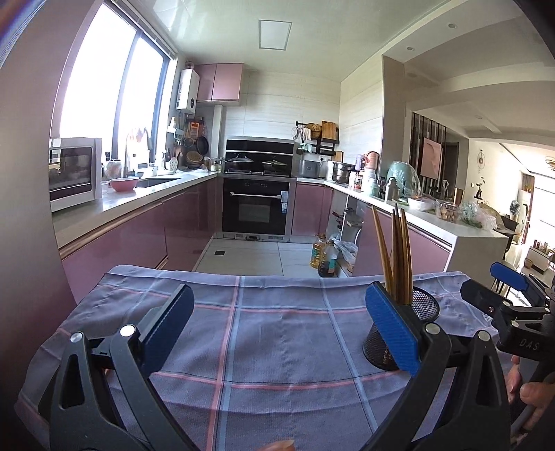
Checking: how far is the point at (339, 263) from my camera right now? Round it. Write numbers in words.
one hundred ninety centimetres
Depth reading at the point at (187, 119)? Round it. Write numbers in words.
two hundred thirty-six centimetres
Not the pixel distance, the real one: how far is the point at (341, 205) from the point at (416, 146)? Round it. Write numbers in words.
two hundred thirty-seven centimetres
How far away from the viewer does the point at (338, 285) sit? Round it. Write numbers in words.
forty-two centimetres
